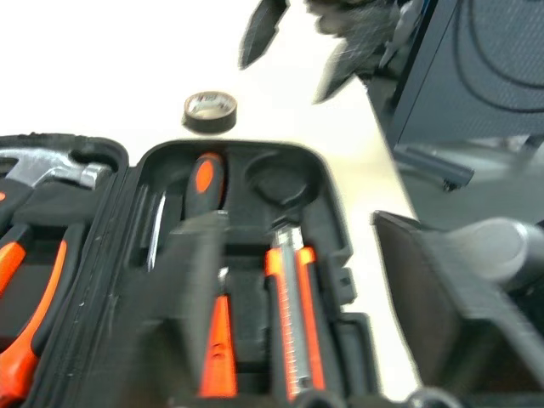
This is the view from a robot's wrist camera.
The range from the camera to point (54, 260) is 19.9 cm.
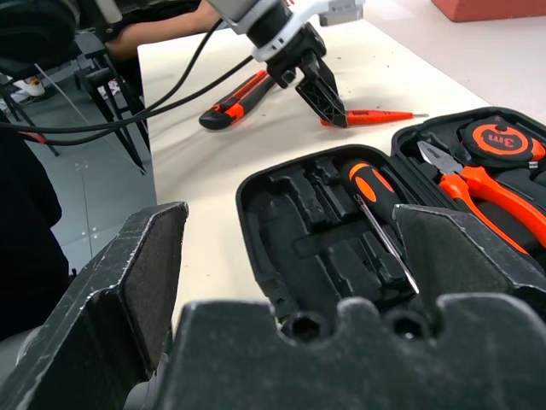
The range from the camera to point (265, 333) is 4.7 cm.
